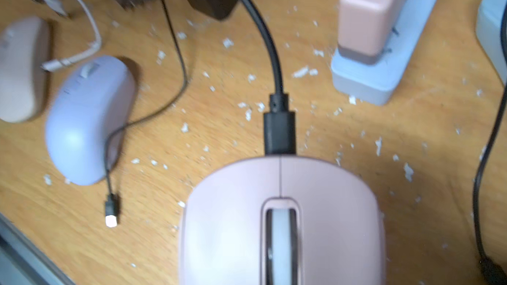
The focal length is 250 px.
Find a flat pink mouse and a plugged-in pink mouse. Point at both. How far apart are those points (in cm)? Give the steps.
Flat pink mouse: at (19, 69), depth ≈ 24.2 cm
Plugged-in pink mouse: at (279, 274), depth ≈ 6.1 cm
Gap across the image ≈ 27.8 cm
Depth gap = 24.2 − 6.1 = 18.1 cm
Total distance = √(gap across the image² + depth gap²) = √(27.8² + 18.1²) = 33.2 cm
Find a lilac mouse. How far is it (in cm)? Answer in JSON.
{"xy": [89, 119], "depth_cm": 19.9}
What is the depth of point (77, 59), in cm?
25.5
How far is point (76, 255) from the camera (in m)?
0.21
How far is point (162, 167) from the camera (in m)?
0.21
